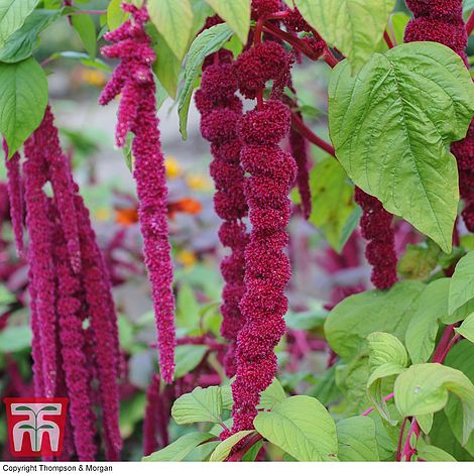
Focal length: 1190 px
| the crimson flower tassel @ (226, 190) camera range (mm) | 1107 |
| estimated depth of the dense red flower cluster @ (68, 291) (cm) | 122.6 |
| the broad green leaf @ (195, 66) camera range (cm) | 107.7 |
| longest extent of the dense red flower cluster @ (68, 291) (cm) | 36.1 |
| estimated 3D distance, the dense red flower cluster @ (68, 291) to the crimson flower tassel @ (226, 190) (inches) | 8.9 |
